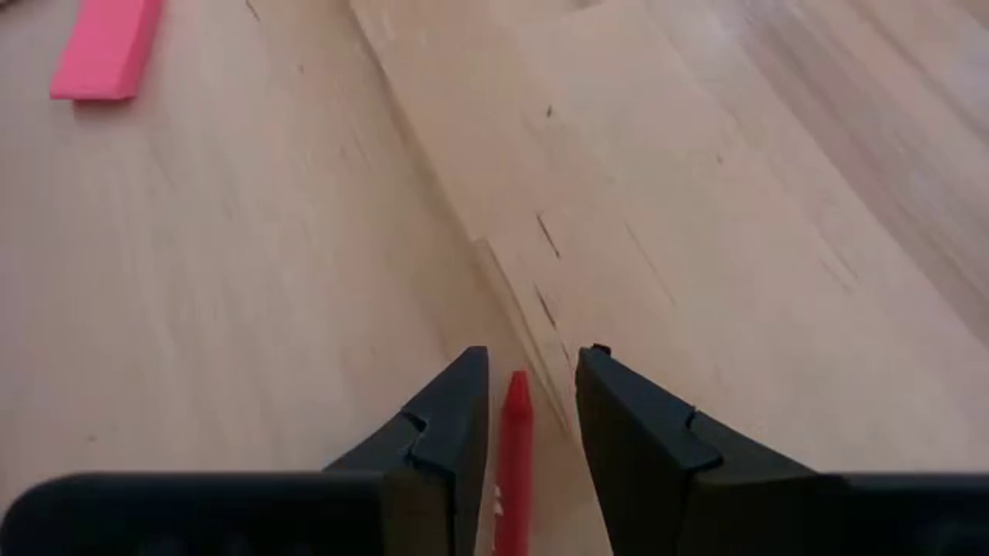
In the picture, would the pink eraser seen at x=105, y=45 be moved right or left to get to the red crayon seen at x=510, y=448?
right

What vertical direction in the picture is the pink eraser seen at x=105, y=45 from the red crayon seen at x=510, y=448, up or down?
up

